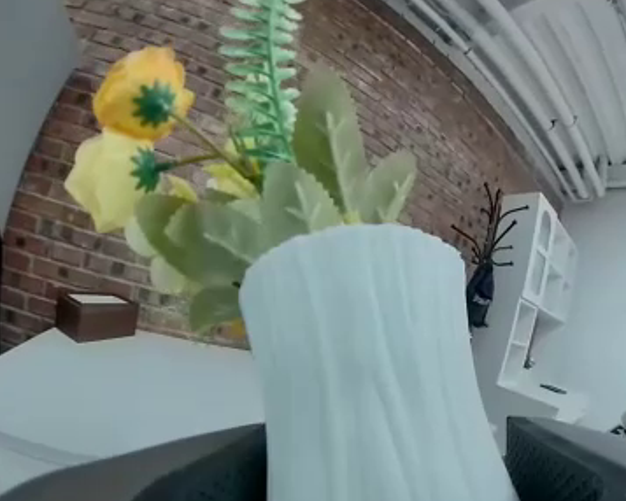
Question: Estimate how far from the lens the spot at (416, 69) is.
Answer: Around 126.8 centimetres.

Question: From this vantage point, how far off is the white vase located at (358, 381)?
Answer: Around 5.2 centimetres.

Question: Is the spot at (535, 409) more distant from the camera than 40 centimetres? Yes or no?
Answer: Yes.

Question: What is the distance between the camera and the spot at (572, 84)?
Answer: Around 123.5 centimetres.

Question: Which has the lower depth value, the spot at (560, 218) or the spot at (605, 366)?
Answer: The spot at (605, 366).

